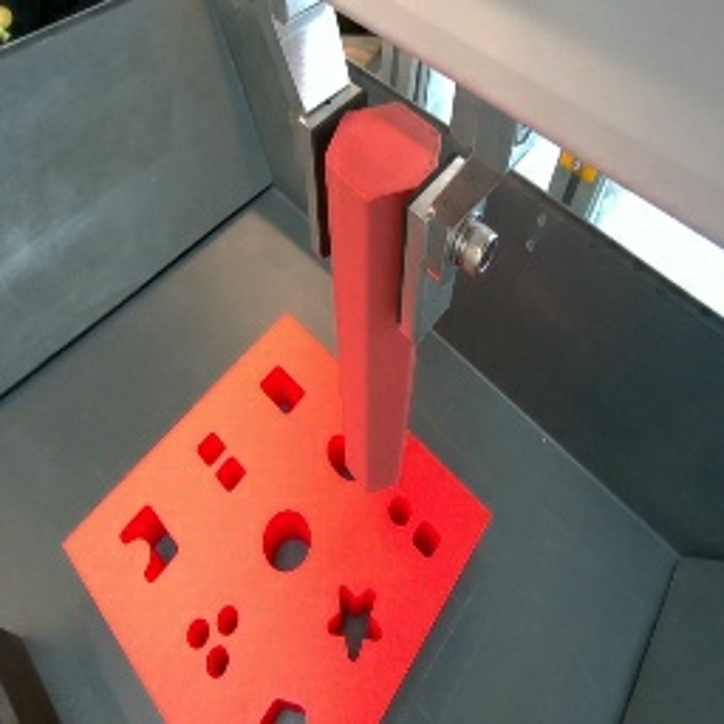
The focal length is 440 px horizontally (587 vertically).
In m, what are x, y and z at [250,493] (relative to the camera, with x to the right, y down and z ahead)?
(-0.080, 0.077, 0.341)

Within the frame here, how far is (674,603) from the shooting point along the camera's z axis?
13.88 inches

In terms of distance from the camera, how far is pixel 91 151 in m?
0.452

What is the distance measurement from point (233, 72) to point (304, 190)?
5.41 inches

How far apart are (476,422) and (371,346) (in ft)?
1.008

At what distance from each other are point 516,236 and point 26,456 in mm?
457

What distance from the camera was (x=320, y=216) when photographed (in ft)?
0.472

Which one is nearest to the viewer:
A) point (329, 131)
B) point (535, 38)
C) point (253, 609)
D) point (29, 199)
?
point (535, 38)

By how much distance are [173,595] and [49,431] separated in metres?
0.205

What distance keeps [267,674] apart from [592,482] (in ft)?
1.029

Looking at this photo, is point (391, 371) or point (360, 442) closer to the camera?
point (391, 371)

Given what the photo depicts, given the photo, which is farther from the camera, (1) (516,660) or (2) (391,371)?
(1) (516,660)

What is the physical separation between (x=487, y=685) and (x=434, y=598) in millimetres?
78

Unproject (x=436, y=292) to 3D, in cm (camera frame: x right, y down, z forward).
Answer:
(2.5, -1.5, 13.2)

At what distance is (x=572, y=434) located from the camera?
410 millimetres

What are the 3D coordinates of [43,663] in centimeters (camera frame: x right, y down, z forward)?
(-23.3, 17.0, 32.8)

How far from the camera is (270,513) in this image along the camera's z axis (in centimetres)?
33.5

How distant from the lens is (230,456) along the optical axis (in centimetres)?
35.4

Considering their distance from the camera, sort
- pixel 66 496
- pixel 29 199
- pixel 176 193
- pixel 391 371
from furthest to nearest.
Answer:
pixel 176 193 > pixel 29 199 > pixel 66 496 > pixel 391 371

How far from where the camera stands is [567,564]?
37.6 centimetres

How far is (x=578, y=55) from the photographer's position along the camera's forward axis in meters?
0.063

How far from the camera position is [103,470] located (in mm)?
396

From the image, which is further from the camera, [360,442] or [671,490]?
[671,490]
